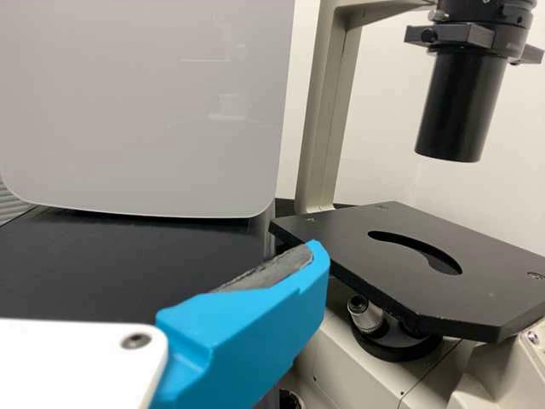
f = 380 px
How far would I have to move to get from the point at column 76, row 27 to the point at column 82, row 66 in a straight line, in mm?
About 34 mm.
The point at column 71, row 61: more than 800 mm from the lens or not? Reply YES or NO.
NO.
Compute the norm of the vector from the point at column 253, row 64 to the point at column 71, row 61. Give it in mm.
About 174 mm.
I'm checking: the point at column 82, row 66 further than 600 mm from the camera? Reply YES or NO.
NO.
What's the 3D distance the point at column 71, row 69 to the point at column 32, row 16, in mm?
About 55 mm.
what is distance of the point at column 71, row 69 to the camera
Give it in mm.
About 371 mm.
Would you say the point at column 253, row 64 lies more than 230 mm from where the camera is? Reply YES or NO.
YES.
